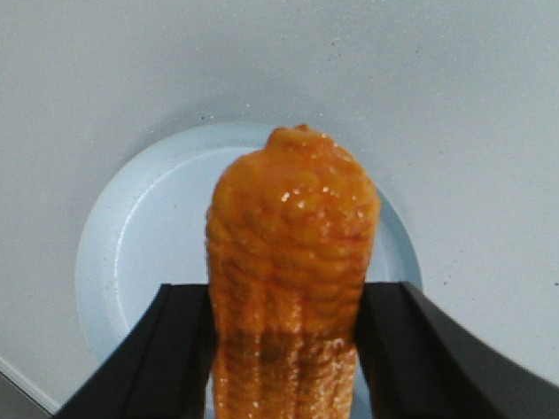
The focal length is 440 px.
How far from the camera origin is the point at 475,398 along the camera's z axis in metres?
0.072

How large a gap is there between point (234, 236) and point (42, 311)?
220 millimetres

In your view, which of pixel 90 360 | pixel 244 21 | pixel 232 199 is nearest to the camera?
pixel 232 199

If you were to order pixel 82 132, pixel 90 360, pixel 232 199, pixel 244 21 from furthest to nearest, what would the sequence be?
pixel 90 360
pixel 82 132
pixel 244 21
pixel 232 199

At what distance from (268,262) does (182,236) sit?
15.5cm

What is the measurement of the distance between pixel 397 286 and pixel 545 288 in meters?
0.155

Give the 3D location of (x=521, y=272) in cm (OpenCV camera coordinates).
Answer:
(12.3, 3.2, 22.4)

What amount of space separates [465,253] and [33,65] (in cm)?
25.1

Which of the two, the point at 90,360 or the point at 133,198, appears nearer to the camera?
the point at 133,198

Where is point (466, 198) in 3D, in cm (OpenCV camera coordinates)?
(9.4, -0.5, 22.1)

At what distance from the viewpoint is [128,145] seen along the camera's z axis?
0.240 metres

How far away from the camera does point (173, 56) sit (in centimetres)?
22.7

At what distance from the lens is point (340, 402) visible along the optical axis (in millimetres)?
117

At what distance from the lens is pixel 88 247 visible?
24.2 cm

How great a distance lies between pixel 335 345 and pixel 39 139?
0.215 meters

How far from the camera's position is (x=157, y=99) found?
23.3 cm

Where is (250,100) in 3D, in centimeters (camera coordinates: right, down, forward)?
(-1.5, -5.7, 22.6)

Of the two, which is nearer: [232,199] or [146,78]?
[232,199]

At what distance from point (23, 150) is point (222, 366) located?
0.202 metres

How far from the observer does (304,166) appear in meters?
0.097

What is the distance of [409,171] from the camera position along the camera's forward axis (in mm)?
222

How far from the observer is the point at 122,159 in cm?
24.2

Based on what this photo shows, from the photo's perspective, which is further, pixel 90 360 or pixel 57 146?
pixel 90 360
